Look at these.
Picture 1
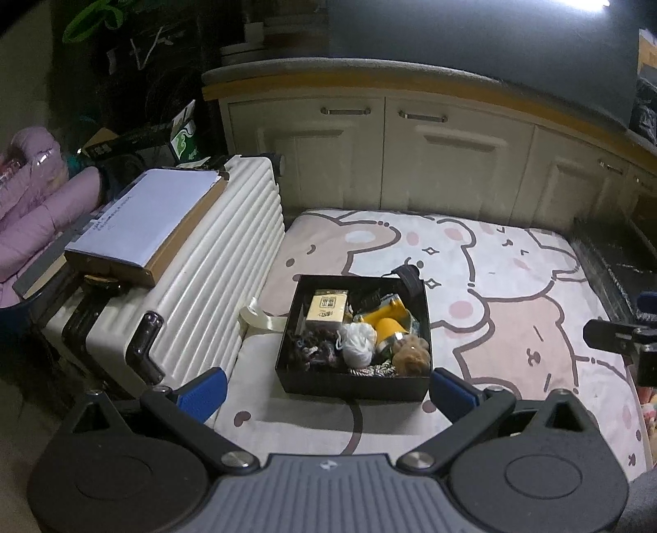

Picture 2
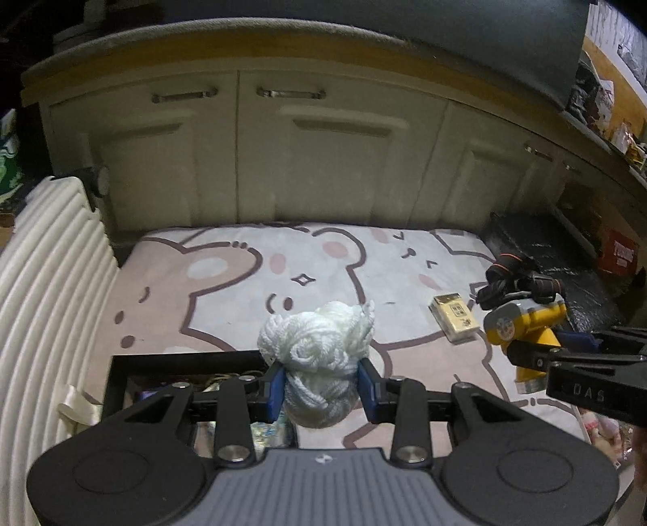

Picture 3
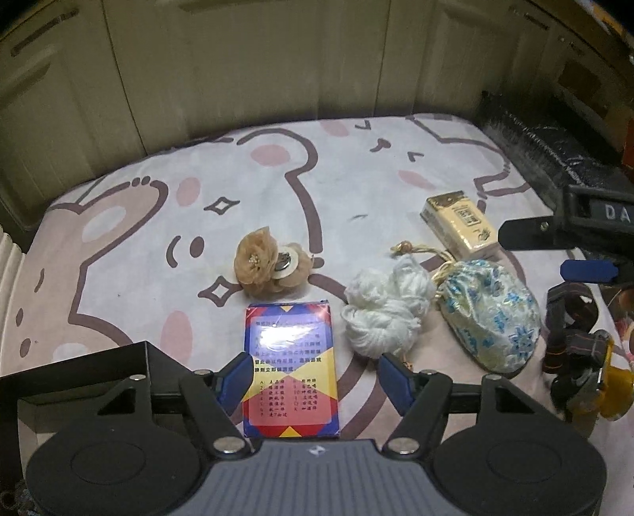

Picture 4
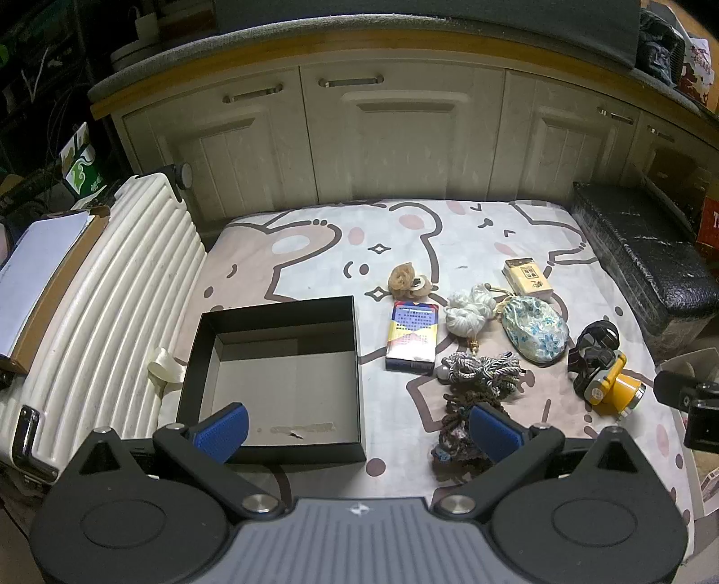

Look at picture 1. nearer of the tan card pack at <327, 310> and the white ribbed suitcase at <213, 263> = The white ribbed suitcase.
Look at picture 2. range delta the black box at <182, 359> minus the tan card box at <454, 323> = -0.116 metres.
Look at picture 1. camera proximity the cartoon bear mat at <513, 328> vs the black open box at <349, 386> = The black open box.
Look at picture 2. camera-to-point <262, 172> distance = 0.483 metres.
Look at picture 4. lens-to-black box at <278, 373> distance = 0.410 metres.
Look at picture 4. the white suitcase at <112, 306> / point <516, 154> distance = 0.652 metres.
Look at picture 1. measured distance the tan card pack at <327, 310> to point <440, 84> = 0.481 metres.
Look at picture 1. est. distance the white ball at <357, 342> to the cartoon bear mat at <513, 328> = 0.293 metres.
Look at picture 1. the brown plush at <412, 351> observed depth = 0.359 metres.
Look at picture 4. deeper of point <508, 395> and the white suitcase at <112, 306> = Point <508, 395>.
